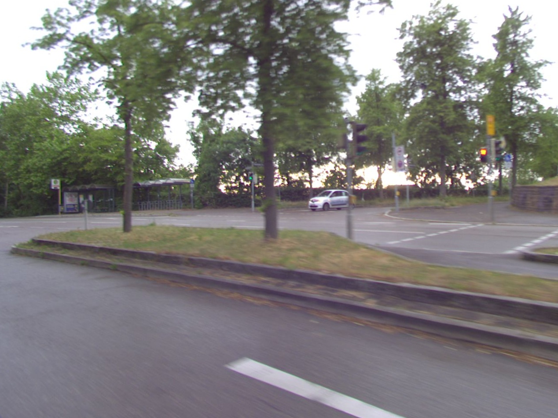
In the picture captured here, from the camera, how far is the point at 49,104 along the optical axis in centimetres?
4884

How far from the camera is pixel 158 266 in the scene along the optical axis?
8879mm

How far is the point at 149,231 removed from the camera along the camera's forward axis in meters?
16.4

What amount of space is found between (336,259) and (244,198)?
109ft

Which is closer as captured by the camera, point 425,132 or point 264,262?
point 264,262

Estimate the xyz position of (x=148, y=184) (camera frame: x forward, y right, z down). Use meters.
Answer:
(45.12, -12.79, -2.42)

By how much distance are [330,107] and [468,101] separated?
2389 centimetres

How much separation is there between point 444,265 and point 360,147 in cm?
371

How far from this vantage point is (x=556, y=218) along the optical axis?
1667 centimetres

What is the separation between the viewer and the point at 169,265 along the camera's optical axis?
8.64 meters

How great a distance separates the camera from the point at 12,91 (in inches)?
2027

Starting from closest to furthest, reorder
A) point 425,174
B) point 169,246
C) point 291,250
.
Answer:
1. point 291,250
2. point 169,246
3. point 425,174

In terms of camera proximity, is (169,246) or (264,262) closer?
(264,262)

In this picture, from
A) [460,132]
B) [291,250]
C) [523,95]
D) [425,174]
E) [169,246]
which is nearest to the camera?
[291,250]

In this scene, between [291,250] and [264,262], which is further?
[291,250]

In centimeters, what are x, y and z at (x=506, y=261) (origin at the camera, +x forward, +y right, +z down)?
(816, 441, 100)

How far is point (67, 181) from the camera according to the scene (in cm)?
4681

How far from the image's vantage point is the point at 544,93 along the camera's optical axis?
29.7 meters

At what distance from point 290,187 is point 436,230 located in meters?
28.7

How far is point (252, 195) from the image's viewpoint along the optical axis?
1613 inches

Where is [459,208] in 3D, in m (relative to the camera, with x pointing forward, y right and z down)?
(26.95, 11.49, -0.05)

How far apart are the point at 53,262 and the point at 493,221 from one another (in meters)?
15.6

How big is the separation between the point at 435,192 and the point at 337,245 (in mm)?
41119
